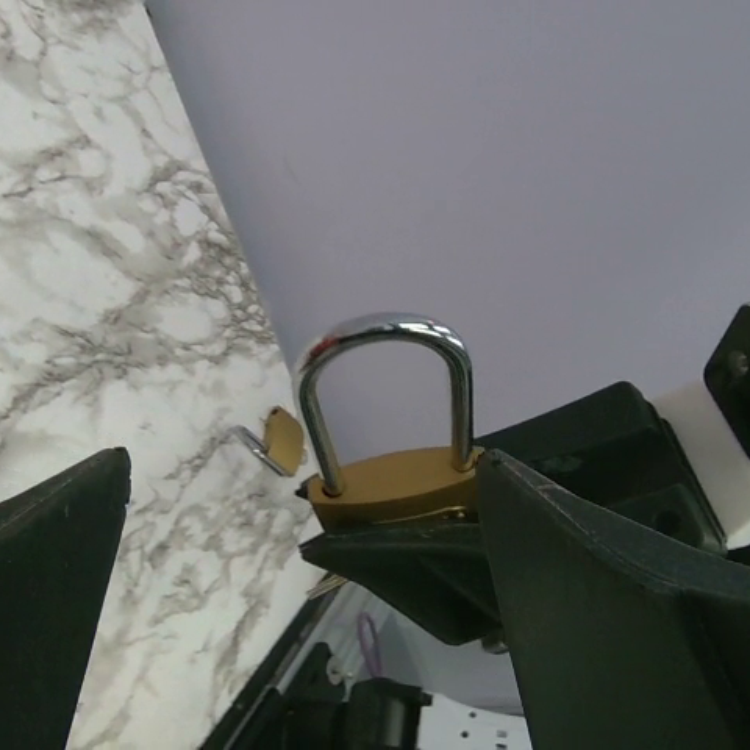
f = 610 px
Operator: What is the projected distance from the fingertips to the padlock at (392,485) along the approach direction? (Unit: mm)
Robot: approximately 18 millimeters
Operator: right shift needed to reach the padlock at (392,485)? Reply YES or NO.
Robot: YES
